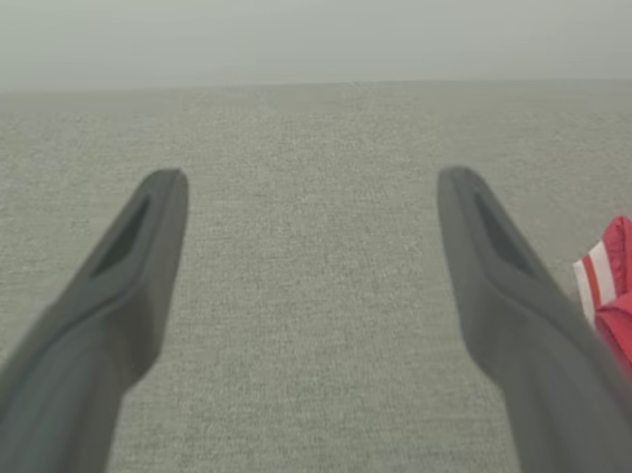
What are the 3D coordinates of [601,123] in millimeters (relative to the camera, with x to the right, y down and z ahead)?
(198, -77, 425)

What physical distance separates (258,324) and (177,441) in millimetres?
58

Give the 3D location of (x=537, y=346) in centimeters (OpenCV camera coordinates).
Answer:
(2.5, 1.2, 7.3)

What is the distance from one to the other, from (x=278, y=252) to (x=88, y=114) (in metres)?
0.215

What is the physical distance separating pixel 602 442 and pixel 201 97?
437 mm

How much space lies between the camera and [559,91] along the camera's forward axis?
478 mm

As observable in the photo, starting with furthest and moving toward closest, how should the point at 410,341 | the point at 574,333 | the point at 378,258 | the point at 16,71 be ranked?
the point at 16,71 > the point at 378,258 > the point at 410,341 > the point at 574,333

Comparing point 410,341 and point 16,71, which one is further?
point 16,71

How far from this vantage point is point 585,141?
400mm

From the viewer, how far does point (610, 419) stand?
64 millimetres

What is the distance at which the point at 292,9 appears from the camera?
646 mm

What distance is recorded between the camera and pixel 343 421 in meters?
0.244

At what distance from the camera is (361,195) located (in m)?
0.348

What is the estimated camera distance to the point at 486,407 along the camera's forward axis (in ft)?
0.811

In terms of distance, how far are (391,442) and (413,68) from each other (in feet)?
1.767

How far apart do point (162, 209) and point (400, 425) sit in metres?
0.171

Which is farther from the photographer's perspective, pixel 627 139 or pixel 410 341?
pixel 627 139

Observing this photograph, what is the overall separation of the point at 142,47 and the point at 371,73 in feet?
0.827

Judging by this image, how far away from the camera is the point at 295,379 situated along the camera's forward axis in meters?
0.257

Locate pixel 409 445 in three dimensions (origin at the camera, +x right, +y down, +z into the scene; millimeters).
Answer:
(34, 74, 237)

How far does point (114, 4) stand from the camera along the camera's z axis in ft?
2.069

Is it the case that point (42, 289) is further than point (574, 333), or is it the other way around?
point (42, 289)

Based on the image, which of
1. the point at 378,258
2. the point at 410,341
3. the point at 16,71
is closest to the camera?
the point at 410,341
